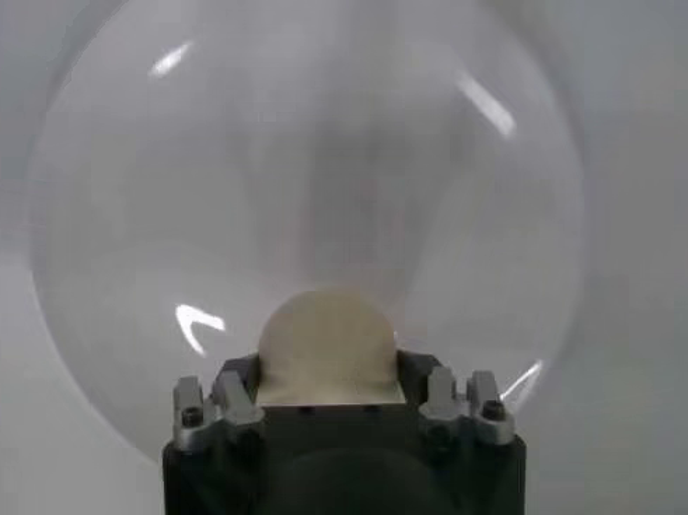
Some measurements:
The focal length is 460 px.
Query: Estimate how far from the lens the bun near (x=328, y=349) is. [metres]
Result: 0.225m
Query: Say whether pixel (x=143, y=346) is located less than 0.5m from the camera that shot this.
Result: yes
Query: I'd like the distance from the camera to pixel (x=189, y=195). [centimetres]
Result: 26.0cm
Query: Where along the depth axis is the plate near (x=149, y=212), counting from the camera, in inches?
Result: 10.1in
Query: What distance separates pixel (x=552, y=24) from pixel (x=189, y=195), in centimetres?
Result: 23.7cm
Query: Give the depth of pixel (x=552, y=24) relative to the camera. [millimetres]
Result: 282mm
